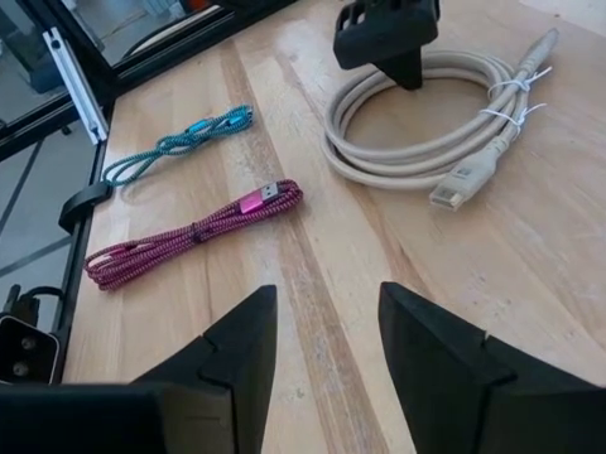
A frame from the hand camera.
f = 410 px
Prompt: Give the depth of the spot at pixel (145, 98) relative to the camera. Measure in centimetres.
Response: 52cm

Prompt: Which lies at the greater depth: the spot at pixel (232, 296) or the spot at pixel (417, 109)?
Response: The spot at pixel (417, 109)

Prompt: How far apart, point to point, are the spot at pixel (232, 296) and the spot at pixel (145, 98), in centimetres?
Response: 38cm

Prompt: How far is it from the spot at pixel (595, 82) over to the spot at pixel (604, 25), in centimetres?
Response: 6cm

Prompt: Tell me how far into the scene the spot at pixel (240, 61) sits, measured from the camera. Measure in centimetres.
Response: 48cm

